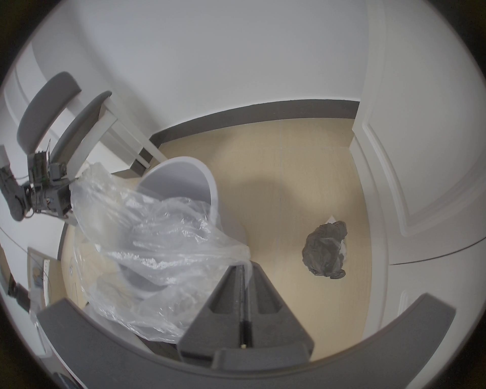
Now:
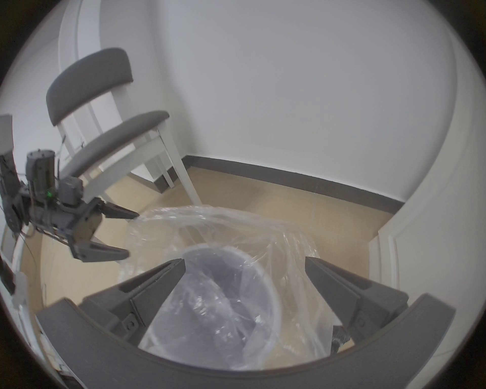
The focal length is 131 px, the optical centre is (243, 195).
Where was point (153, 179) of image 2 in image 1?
[128, 166]
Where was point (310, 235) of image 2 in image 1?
[282, 155]
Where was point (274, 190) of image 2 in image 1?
[239, 130]
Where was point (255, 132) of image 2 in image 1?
[199, 82]
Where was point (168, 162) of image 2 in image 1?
[136, 144]
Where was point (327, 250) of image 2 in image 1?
[304, 164]
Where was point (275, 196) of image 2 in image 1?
[241, 134]
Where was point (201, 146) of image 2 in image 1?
[160, 118]
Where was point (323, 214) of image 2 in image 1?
[292, 134]
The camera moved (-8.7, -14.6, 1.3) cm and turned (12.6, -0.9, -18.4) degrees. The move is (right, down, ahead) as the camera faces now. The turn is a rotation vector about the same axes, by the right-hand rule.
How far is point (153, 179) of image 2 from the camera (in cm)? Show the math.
In image 1: (128, 166)
Lens distortion: too large to triangulate
Depth by eye ≈ 65.1 cm
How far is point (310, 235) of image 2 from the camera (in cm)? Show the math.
In image 1: (282, 155)
Lens distortion: too large to triangulate
Depth by eye ≈ 46.0 cm
